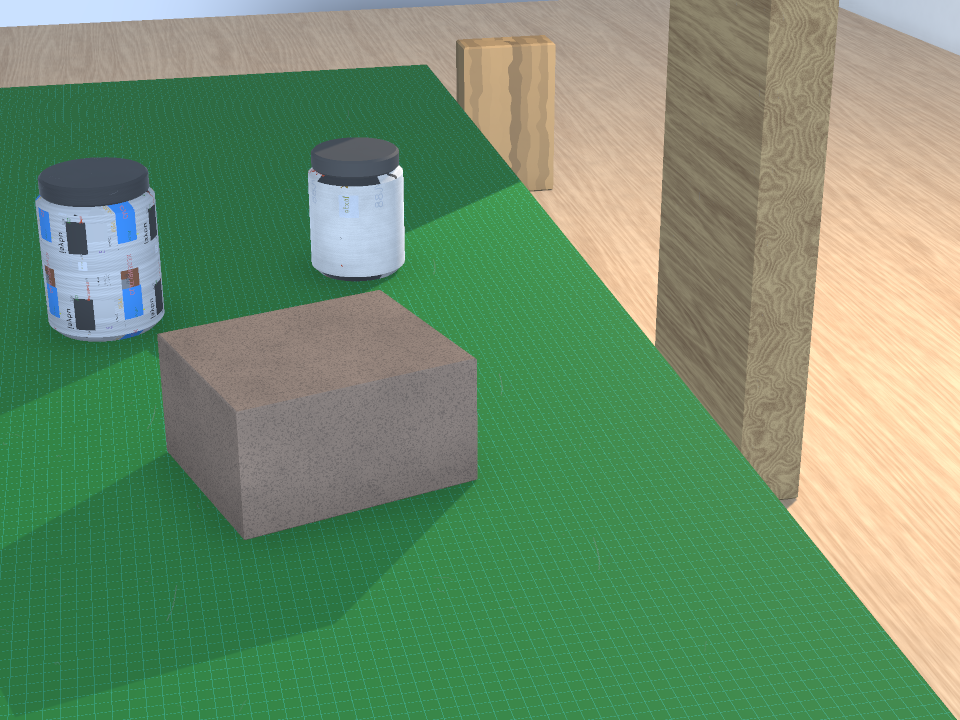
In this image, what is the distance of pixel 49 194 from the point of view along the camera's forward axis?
49.86 inches

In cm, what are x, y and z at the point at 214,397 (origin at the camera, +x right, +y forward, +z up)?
(-15.9, 101.9, -2.3)

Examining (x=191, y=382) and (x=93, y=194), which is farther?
(x=93, y=194)

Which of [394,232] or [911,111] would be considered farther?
[911,111]

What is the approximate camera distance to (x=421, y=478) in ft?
3.519

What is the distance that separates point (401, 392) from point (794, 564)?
10.14 inches

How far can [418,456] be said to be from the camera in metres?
1.065

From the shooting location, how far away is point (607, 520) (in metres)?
1.046

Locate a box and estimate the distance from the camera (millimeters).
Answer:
(318,410), 1017 millimeters

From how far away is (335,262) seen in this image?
1415 mm

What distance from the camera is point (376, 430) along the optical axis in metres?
1.043

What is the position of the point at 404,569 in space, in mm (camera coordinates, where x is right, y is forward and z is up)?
(-44, 993, -123)

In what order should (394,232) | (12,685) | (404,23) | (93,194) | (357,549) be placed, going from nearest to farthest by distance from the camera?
(12,685) < (357,549) < (93,194) < (394,232) < (404,23)

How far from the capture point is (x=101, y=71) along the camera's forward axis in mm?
4882

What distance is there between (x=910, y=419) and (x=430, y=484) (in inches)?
72.14

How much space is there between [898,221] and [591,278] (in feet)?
7.825

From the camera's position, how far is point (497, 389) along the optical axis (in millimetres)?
1224

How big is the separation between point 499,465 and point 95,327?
0.368m
